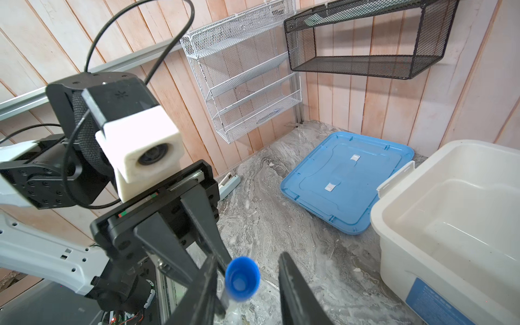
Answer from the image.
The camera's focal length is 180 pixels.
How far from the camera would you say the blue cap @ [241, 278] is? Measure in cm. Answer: 8.1 cm.
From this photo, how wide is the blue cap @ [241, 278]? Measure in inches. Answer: 0.6 in.
